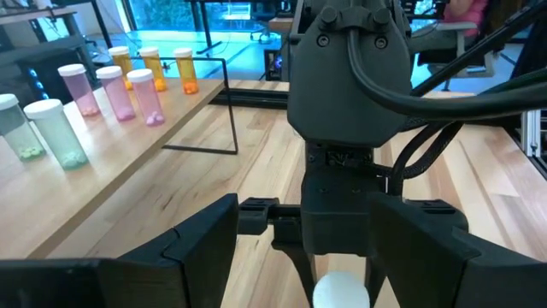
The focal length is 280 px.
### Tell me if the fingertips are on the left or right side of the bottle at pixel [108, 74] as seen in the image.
right

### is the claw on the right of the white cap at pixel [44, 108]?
yes

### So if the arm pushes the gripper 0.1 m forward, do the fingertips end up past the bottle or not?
no

